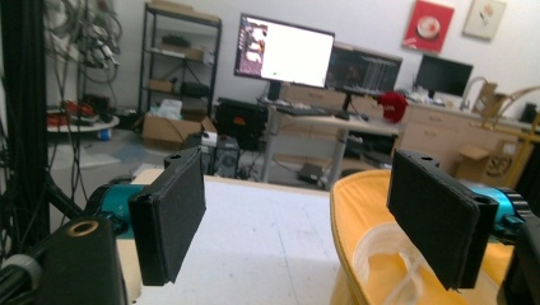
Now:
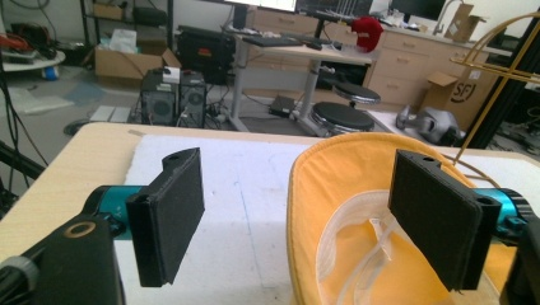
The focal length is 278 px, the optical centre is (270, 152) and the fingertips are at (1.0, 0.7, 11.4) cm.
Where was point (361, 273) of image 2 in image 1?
out of view
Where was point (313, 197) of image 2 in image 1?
[349, 216]
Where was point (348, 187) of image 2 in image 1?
[378, 214]
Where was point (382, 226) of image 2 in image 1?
[411, 260]
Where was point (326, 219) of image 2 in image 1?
[360, 235]
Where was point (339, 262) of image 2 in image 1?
[372, 290]
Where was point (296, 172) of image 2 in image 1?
[335, 192]
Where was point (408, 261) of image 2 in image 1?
[436, 298]
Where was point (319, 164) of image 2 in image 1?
[352, 191]
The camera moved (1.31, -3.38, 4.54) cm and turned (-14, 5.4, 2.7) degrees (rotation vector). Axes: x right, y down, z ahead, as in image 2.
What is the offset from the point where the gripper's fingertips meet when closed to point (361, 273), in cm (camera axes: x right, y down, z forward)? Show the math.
In image 1: out of view, so can't triangulate
Estimated depth: about 21.9 cm
Right of the camera: about 7.2 cm
Down from the camera: about 9.7 cm
Offset = (right, down, depth) - fingertips = (7.2, 9.7, 21.9) - (1.0, 0.7, 11.4) = (6.2, 9.0, 10.5) cm
Would the fingertips close on that exact spot? no
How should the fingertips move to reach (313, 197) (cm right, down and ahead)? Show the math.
In image 1: (349, 216)
Lens distortion: small
Without the rotation = (349, 216) rotated by (14, -5.4, -2.7) degrees = (321, 143)
Disparity in y = 143 - 197 = -54 px
Pixels from centre = 143 - 152 = -9 px
Depth = (focal length * move down - pixels from centre * move ahead) / disparity = (278 * (-3.38) - (-9) * 4.54) / (-54) = (-939.64 - (-40.86)) / (-54) = -898.78 / (-54) = 16.6 cm
Right of the camera = (x - centre x) * depth / focal length = (313 - 270) * 16.6 / 278 = 2.6 cm
Down from the camera = (y - centre y) * depth / focal length = (197 - 152) * 16.6 / 278 = 2.7 cm
Offset = (right, down, depth) - fingertips = (2.6, 2.7, 16.6) - (1.0, 0.7, 11.4) = (1.6, 2.0, 5.2) cm
Would the fingertips close on that exact spot? no
